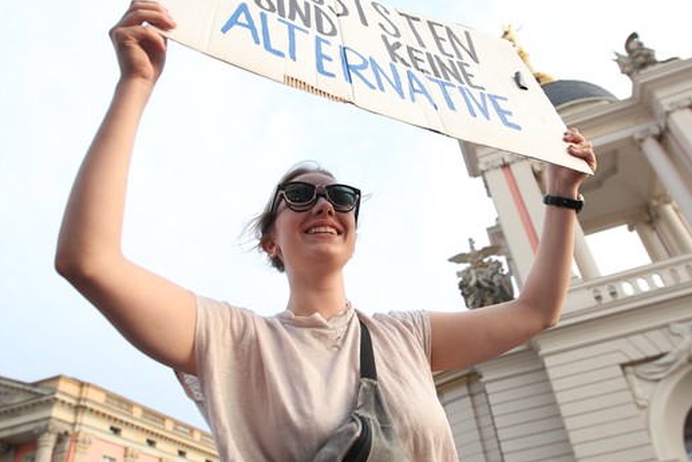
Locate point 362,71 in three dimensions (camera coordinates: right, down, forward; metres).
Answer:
(0.06, -0.63, 2.03)

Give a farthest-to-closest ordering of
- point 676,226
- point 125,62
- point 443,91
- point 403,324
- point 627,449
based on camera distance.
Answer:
1. point 676,226
2. point 627,449
3. point 443,91
4. point 403,324
5. point 125,62

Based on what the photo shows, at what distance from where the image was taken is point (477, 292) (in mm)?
13643

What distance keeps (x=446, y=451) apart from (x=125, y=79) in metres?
1.25

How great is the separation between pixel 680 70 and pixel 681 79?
237mm

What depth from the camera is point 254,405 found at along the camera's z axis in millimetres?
1302

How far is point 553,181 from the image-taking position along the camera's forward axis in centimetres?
199

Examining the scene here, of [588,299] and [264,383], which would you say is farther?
[588,299]

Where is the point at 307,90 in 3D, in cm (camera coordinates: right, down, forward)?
(-13, -49, 179)

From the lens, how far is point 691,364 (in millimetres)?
9680

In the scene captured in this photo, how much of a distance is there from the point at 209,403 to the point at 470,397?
11.7m

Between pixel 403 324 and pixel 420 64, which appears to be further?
pixel 420 64

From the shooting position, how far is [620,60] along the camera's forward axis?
14.2 m

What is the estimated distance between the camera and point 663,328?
33.0 ft

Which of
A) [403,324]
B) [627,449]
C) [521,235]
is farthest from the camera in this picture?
[521,235]

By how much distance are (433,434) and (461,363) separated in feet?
1.18

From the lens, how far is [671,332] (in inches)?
392

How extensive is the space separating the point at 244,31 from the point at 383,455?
4.64 feet

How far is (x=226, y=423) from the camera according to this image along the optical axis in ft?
4.01

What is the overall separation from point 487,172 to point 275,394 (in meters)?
13.2

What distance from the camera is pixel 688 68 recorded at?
1289 centimetres

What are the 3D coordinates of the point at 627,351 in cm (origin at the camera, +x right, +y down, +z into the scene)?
(530, 224, 1008)
